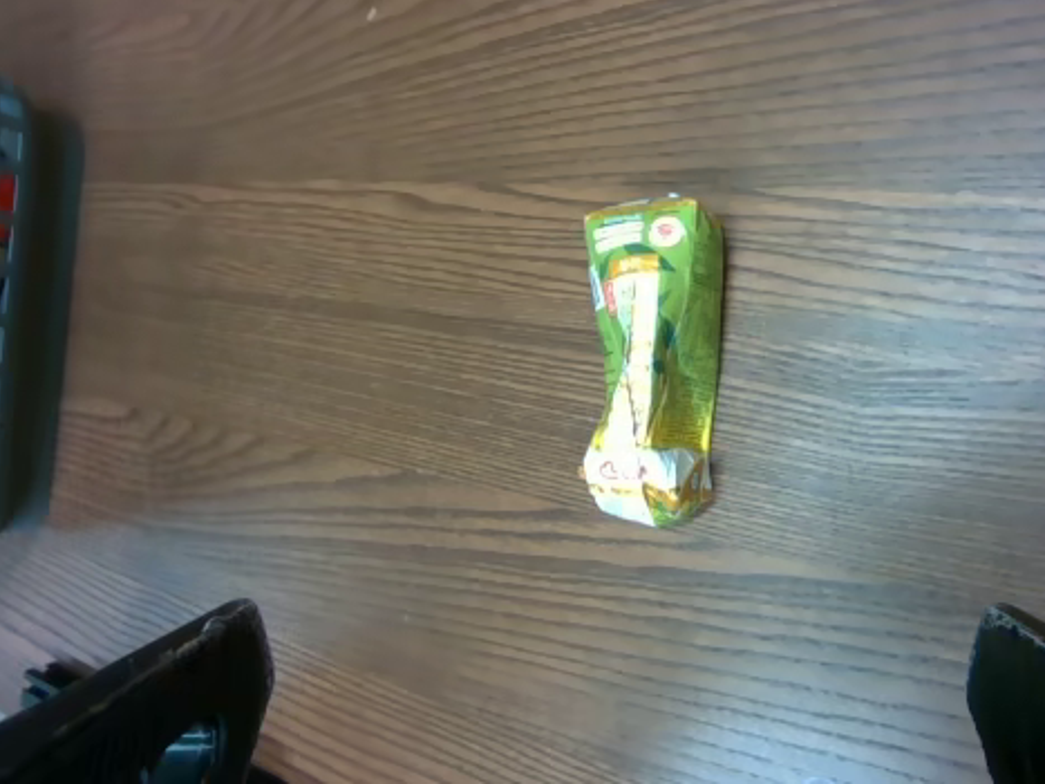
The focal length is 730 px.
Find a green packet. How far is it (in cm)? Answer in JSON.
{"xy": [654, 236], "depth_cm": 30.6}
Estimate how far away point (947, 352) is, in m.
0.296
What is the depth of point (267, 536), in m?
0.457
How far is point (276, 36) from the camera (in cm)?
47.3
